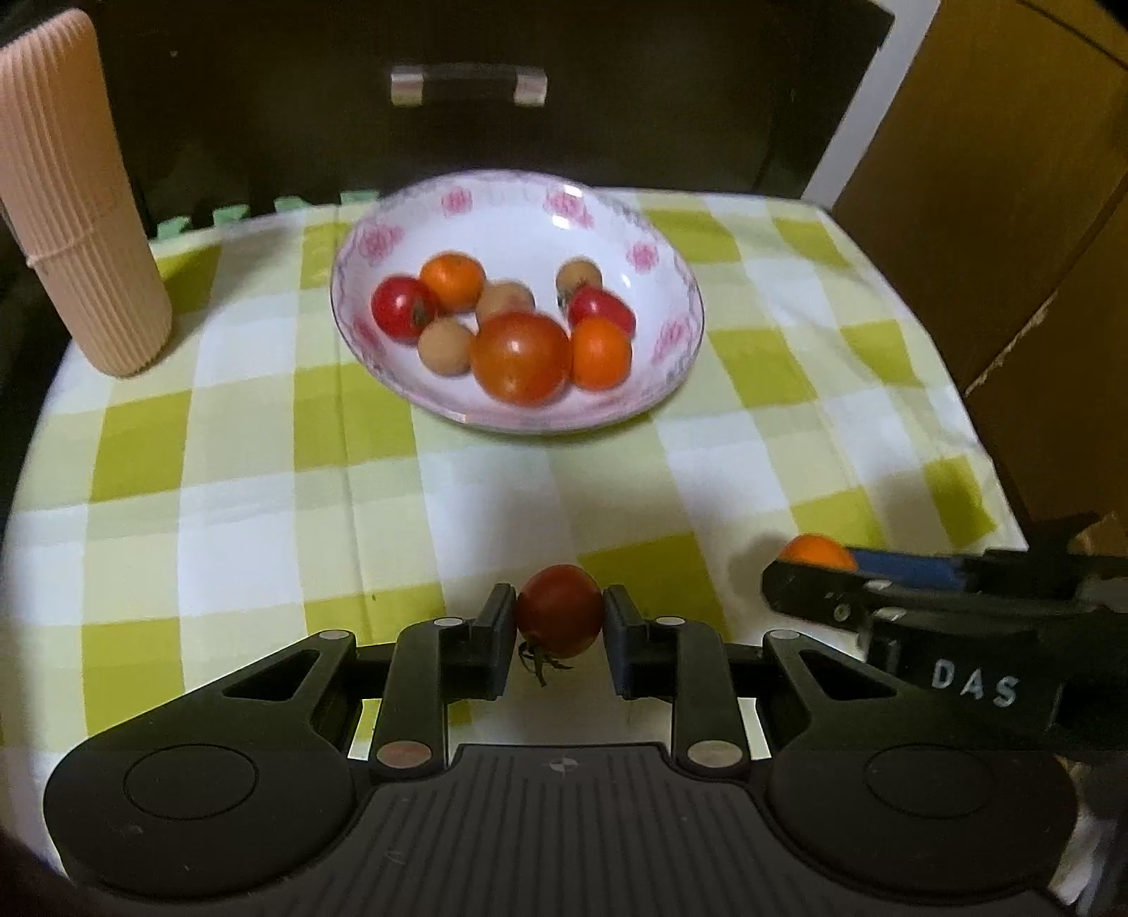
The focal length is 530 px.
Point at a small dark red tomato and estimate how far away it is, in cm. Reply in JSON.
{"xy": [562, 609], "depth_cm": 14.4}
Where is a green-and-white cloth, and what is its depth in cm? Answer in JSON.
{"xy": [283, 459], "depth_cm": 20.8}
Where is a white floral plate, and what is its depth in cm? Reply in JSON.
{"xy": [519, 191], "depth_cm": 28.4}
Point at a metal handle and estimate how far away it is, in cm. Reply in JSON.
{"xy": [469, 85], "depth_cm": 23.7}
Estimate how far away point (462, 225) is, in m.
0.278
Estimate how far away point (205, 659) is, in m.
0.161
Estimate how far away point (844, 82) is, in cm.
26.3
